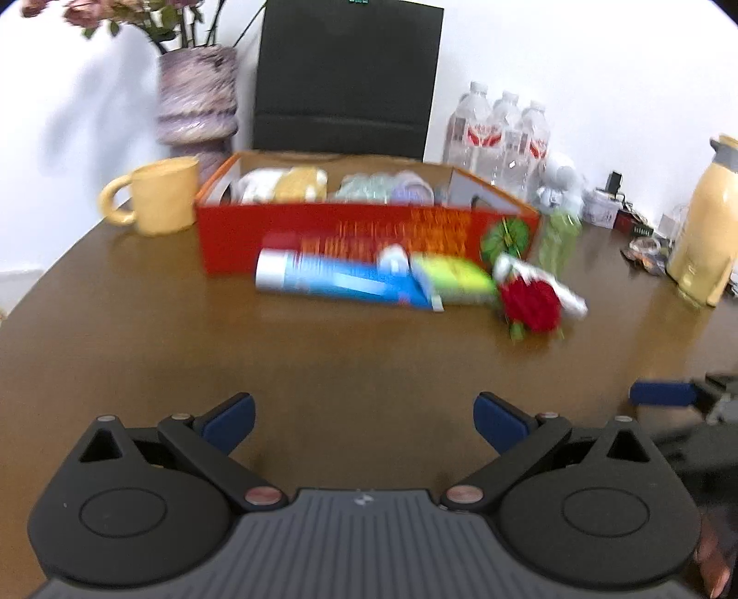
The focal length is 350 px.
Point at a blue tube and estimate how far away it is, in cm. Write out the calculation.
Position in the image: (336, 279)
Edge pixels: (257, 267), (422, 288)
Size in the image = sqrt((422 - 257)^2 + (288 - 267)^2) = 166 px
Real size ≈ 13.2 cm
Distance from the camera = focal length * real size / size in the image = 350 * 13.2 / 166 = 27.8 cm
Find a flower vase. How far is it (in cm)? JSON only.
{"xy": [196, 102], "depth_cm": 36.2}
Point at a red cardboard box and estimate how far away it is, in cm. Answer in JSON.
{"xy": [350, 235], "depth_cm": 28.3}
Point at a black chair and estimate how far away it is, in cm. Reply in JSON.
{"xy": [345, 79], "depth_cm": 38.9}
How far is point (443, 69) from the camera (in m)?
0.485
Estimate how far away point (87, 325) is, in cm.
20.8
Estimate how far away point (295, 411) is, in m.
0.177
